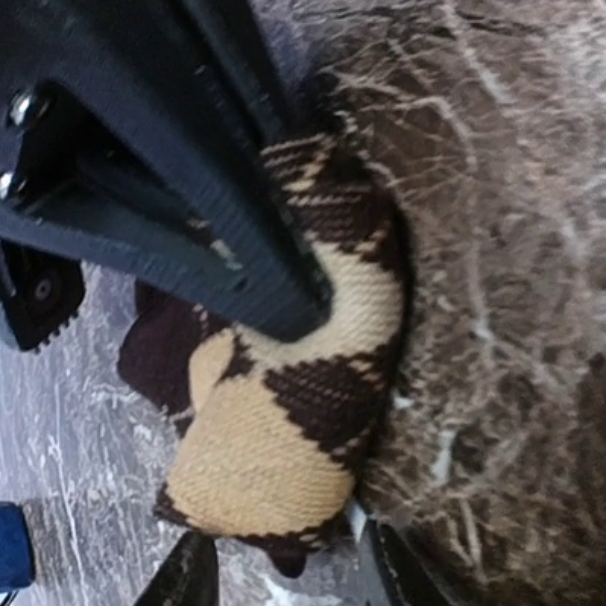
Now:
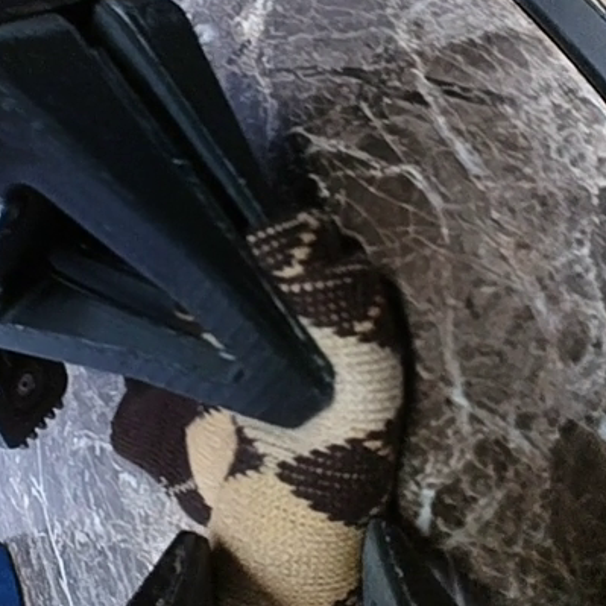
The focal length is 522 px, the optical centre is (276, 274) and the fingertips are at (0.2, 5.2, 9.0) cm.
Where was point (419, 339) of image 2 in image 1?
[444, 270]
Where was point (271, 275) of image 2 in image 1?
[281, 188]
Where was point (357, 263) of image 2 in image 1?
[369, 185]
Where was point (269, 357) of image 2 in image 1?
[271, 268]
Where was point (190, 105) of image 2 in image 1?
[219, 21]
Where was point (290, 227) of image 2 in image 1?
[304, 144]
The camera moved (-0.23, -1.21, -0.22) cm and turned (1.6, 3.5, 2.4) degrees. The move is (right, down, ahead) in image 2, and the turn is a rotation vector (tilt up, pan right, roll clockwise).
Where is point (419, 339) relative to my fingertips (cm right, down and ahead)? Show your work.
Same point in image 1: (444, 270)
Lens distortion: small
With the camera's turn undone = (444, 270) rotated by (-1.6, -3.5, -2.4) degrees = (409, 278)
Disparity in y = 278 - 339 = -61 px
Pixels from centre = 278 - 274 = 4 px
Depth = (focal length * move down - pixels from centre * move ahead) / disparity = (522 * (-1.21) - 4 * (-0.22)) / (-61) = (-631.62 - (-0.88)) / (-61) = -630.74 / (-61) = 10.3 cm
Right of the camera = (x - centre x) * depth / focal length = (419 - 276) * 10.3 / 522 = 2.8 cm
Down from the camera = (y - centre y) * depth / focal length = (339 - 274) * 10.3 / 522 = 1.3 cm
From the fingertips = (right, down, depth) - fingertips = (2.8, 1.3, 10.3) - (0.2, 5.2, 9.0) = (2.6, -3.9, 1.3) cm
Between the fingers? no
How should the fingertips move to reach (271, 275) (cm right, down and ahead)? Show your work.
Same point in image 1: (281, 188)
Lens distortion: small
With the camera's turn undone = (281, 188) rotated by (-1.6, -3.5, -2.4) degrees = (246, 203)
Disparity in y = 203 - 275 = -72 px
Pixels from centre = 203 - 274 = -71 px
Depth = (focal length * move down - pixels from centre * move ahead) / disparity = (522 * (-1.21) - (-71) * (-0.22)) / (-72) = (-631.62 - 15.62) / (-72) = -647.24 / (-72) = 9.0 cm
Right of the camera = (x - centre x) * depth / focal length = (271 - 276) * 9.0 / 522 = -0.1 cm
Down from the camera = (y - centre y) * depth / focal length = (275 - 274) * 9.0 / 522 = 0.0 cm
From the fingertips = (right, down, depth) - fingertips = (-0.1, 0.0, 9.0) - (0.2, 5.2, 9.0) = (-0.3, -5.2, 0.0) cm
Between the fingers? no
